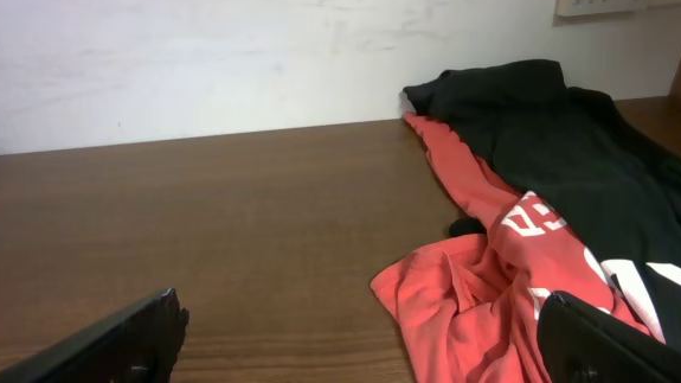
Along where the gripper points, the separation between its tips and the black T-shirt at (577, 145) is 35.6cm.
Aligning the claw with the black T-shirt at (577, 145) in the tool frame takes 25.6cm right and 9.2cm down.
